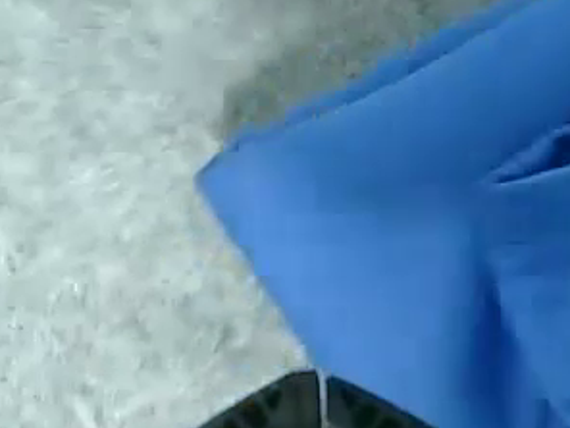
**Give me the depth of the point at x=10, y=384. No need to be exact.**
The camera is 188 millimetres from the point at x=10, y=384.

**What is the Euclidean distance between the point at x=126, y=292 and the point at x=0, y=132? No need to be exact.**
~38 millimetres

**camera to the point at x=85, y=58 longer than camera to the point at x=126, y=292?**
no

